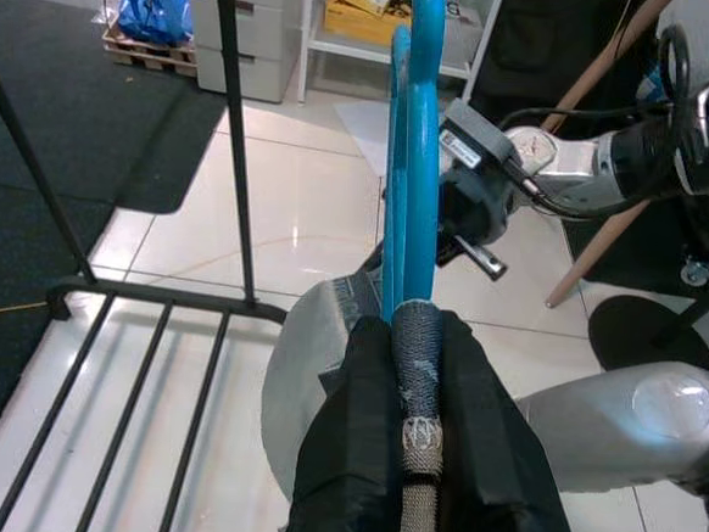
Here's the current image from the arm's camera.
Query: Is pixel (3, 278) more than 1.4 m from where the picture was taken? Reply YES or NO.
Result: NO
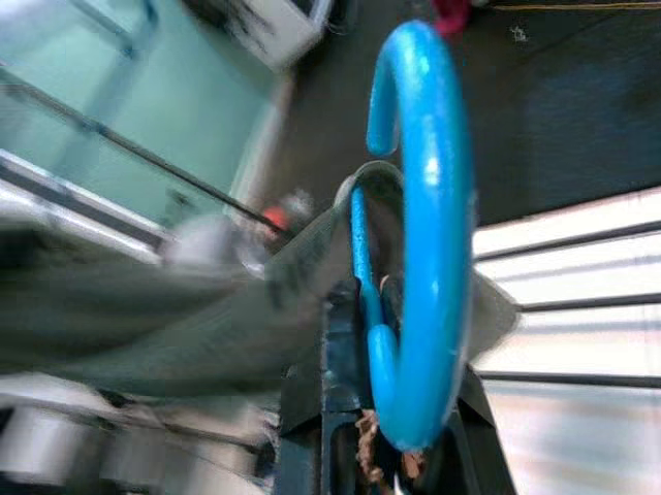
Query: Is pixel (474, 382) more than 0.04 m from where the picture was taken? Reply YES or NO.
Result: YES
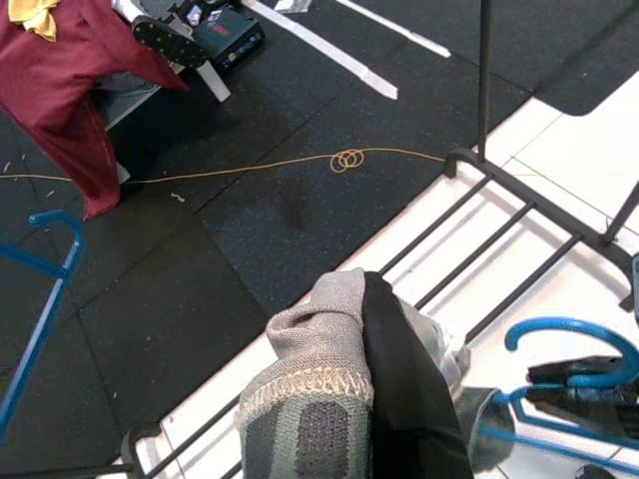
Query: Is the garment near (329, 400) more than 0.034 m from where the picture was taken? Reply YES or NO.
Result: YES
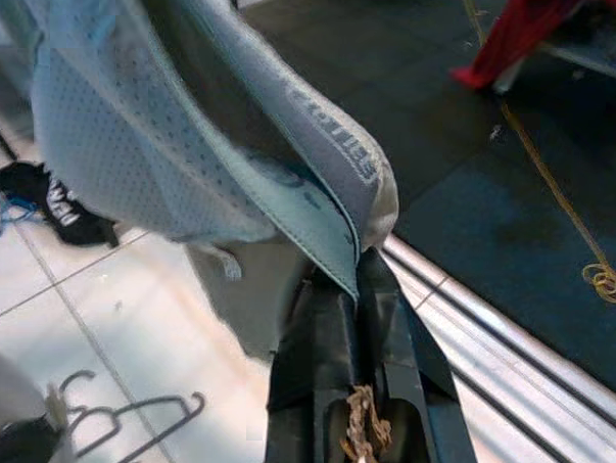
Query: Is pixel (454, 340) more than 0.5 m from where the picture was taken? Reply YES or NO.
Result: YES
